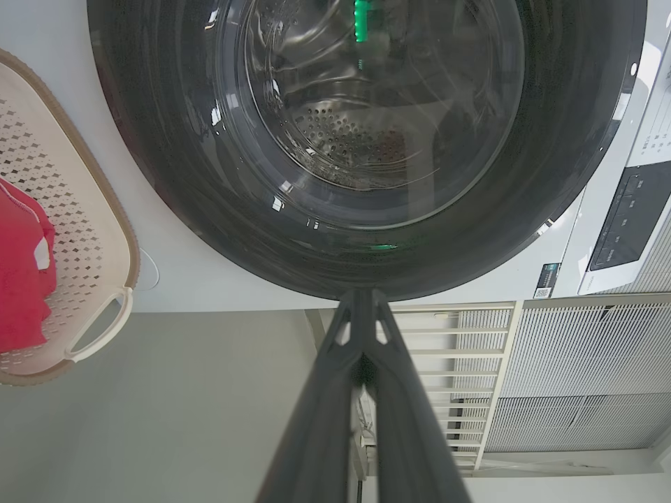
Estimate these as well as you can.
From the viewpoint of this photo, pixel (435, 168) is 41 cm away.
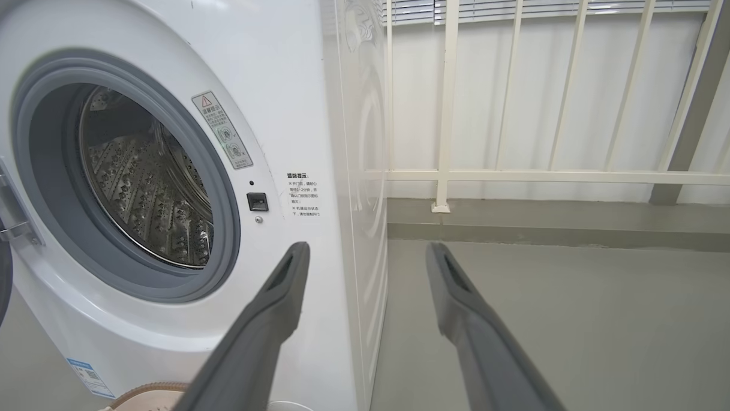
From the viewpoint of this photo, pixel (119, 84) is 31 cm away.
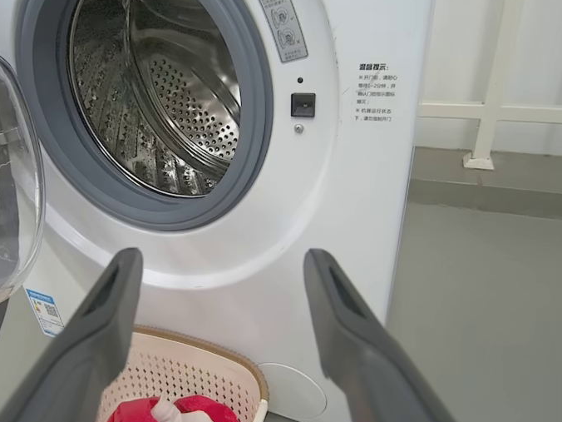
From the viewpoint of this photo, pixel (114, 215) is 54 cm away.
